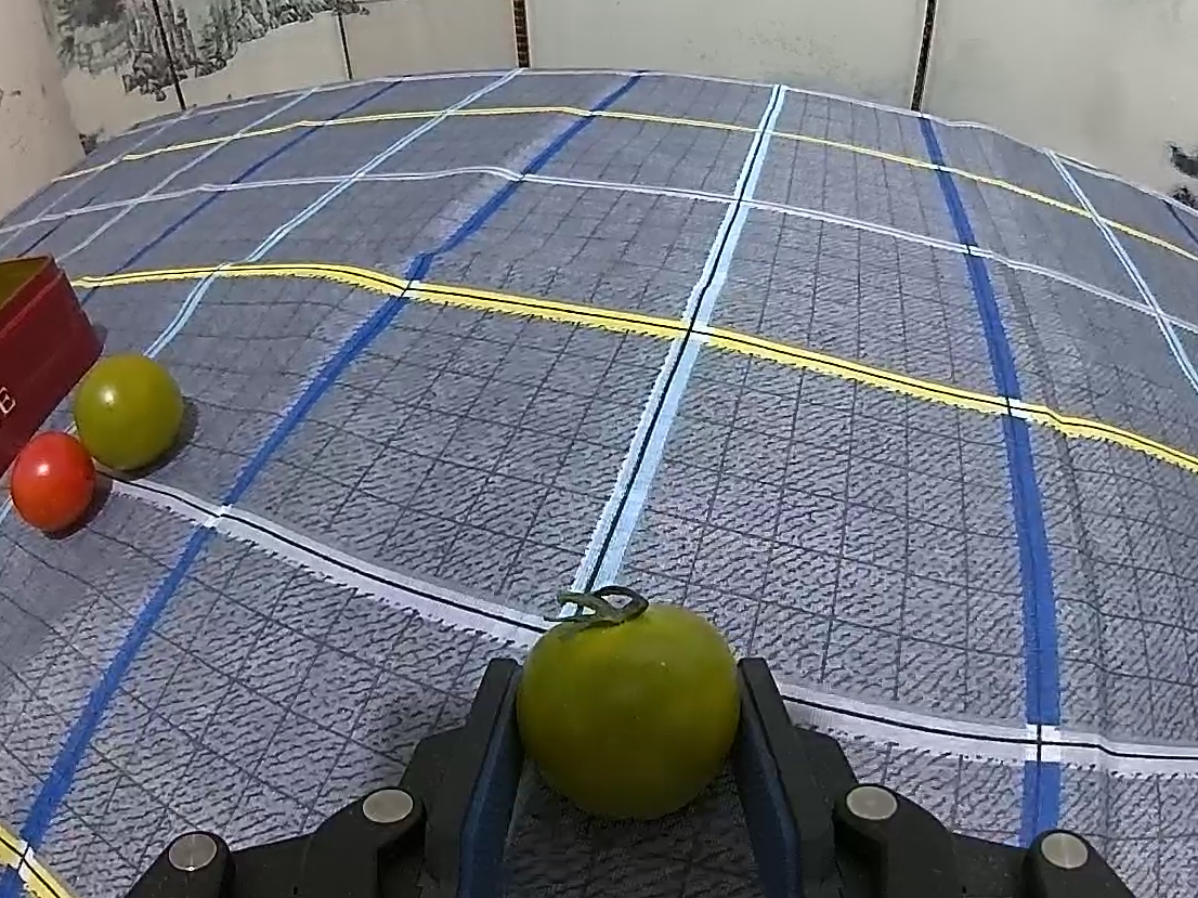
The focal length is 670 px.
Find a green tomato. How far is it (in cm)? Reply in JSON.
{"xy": [629, 708], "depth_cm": 9.3}
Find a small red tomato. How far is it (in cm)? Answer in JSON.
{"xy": [52, 483], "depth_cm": 14.4}
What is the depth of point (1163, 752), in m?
0.107
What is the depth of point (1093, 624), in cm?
13.1
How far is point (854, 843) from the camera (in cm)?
7.0
